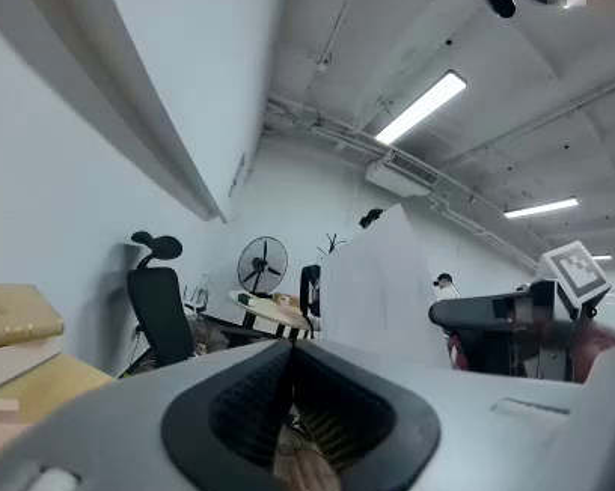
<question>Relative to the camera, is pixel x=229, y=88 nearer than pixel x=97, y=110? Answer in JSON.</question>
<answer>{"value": false}</answer>
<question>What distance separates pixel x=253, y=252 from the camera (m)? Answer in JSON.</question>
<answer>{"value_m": 3.05}</answer>
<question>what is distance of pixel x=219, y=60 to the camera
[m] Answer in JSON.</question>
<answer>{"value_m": 0.83}</answer>
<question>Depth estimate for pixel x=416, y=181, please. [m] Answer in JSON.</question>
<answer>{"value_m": 3.58}</answer>
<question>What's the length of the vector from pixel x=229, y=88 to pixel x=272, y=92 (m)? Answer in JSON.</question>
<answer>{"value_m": 1.82}</answer>
